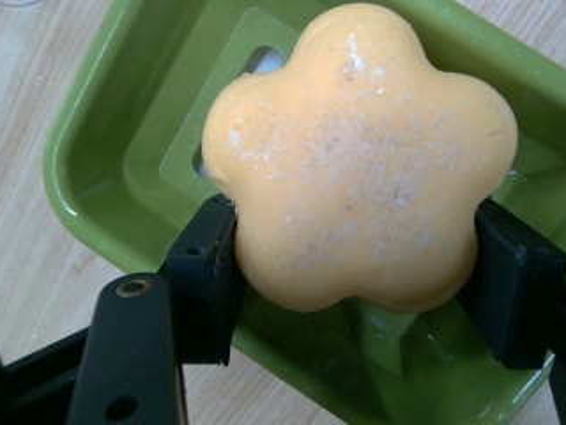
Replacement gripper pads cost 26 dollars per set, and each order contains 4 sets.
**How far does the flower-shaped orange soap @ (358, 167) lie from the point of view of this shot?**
6.2 cm.

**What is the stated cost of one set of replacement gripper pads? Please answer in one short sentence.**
One set of replacement gripper pads costs 26 dollars.

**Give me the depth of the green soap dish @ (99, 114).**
About 9.9 cm.

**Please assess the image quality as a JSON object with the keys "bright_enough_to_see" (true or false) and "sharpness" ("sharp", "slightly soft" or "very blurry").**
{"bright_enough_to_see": true, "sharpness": "slightly soft"}

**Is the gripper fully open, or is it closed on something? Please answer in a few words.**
Closed on an object.

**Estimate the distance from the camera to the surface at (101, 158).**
It's 10.6 cm away.

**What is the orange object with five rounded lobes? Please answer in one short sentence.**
It appears to be a flower-shaped bar of soap.

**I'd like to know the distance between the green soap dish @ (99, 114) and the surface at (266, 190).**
Straight line: 5.9 cm.

